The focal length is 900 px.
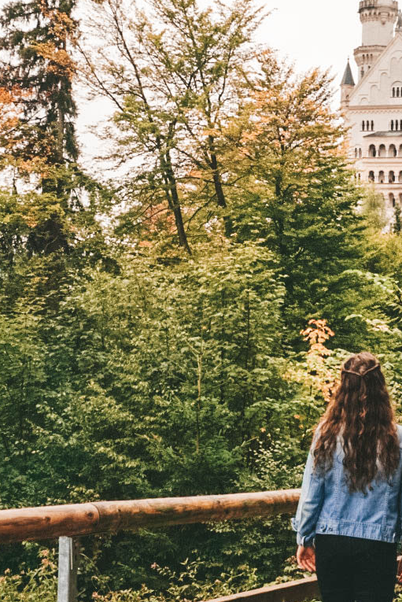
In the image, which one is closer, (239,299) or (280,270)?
(239,299)

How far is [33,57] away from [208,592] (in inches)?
830

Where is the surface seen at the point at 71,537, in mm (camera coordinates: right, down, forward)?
(-512, 924, 3724)

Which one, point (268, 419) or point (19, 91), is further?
point (19, 91)

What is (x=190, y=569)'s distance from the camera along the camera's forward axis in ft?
38.5

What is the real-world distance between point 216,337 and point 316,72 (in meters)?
11.3

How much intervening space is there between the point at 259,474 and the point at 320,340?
4.76m

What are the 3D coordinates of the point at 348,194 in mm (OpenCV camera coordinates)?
(3924, -2837, 23848)

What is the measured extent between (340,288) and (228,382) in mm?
8996

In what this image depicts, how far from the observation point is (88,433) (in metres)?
14.4

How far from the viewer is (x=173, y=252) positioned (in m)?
22.2

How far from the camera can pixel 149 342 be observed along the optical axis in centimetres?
1480

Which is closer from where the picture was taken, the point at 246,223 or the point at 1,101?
the point at 246,223

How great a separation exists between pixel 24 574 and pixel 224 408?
3.65 meters

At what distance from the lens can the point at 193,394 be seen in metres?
14.2

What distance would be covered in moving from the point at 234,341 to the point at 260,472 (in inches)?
108

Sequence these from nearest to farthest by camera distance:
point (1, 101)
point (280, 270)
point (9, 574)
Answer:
point (9, 574) → point (280, 270) → point (1, 101)

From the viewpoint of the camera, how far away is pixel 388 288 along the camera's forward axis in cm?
1134

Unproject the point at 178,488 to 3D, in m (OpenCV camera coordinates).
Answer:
(-0.32, 2.69, 13.59)

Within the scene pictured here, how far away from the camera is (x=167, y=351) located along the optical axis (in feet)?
47.9

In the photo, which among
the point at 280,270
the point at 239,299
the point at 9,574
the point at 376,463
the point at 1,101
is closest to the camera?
the point at 376,463

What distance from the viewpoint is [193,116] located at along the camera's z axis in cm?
2364

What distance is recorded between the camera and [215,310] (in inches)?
614
